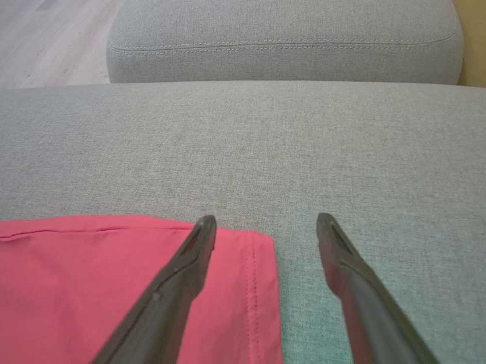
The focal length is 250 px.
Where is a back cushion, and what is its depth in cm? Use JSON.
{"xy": [282, 40], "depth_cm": 33.0}
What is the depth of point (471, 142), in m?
0.19
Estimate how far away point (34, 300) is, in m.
0.14
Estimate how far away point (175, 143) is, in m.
0.20
